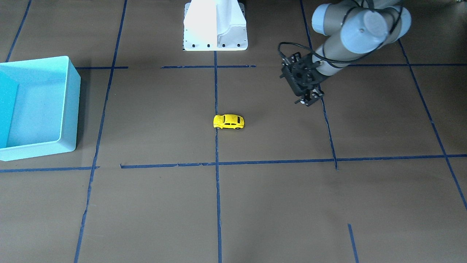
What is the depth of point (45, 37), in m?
1.017
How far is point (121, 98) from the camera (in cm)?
92.0
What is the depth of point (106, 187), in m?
0.786
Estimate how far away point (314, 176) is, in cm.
82.8
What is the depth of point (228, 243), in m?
0.736
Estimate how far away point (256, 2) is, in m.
1.148
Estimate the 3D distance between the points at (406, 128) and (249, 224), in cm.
67.3
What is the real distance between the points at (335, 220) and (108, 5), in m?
1.239
